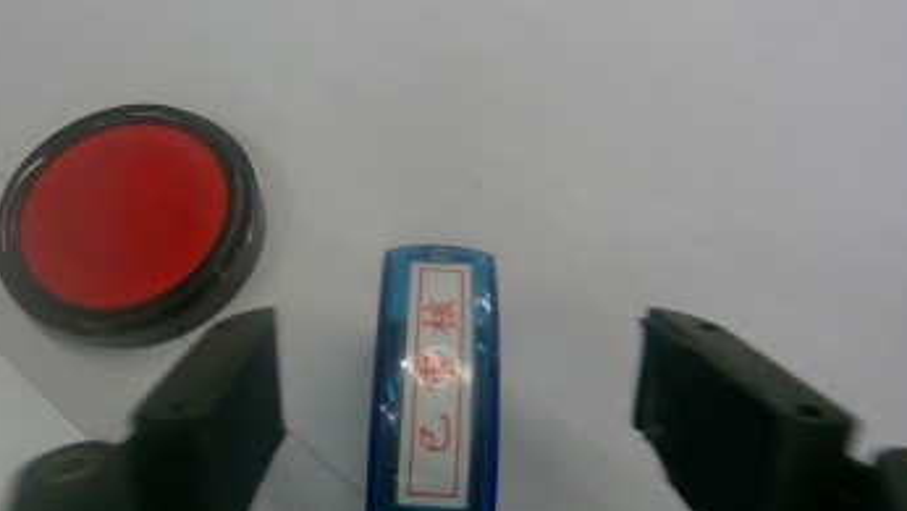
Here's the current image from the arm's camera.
**Question:** I'd like the real length of the red-lettered white label seen at column 439, row 362, please. Answer in cm.
**Answer:** 3.7 centimetres.

**Question:** If I'm looking through this camera, how far away is the small blue rectangular plastic stamp seen at column 433, row 402? Answer in cm.
**Answer:** 8.6 centimetres.

**Question:** distance camera the red-lettered white label seen at column 439, row 362
Answer in cm.
**Answer:** 8.7 centimetres.

